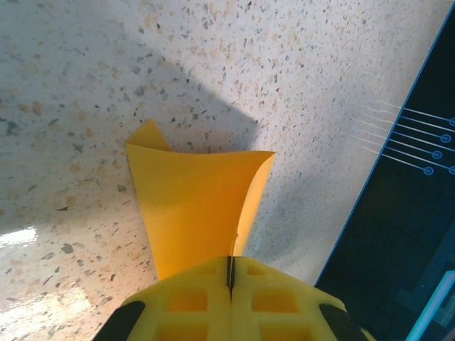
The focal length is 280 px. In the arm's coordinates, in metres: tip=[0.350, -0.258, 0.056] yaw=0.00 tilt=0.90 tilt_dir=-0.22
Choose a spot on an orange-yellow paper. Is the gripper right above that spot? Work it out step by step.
Orange-yellow paper: pixel (200, 199)
Spot straight below the gripper: (163, 222)
Error right in the picture ≈ 0.015 m
Error up in the picture ≈ 0.006 m
Picture right, in the arm's axes = (cos(yaw), sin(yaw)) = (cos(0.00), sin(0.00)) = (1.000, 0.000)
Picture up, in the arm's axes = (-sin(yaw), cos(yaw)) = (0.000, 1.000)
Move = error right · picture right + error up · picture up = 0.015 · (1.000, 0.000) + 0.006 · (0.000, 1.000) = (0.015, 0.006) m
Target = tip + move = (0.350, -0.258) + (0.015, 0.006) = (0.365, -0.252) m
Distance to move = √(0.015² + 0.006²) = 0.016 m
Lined up (within 0.02 m)? 0.016 < 0.02, so yes
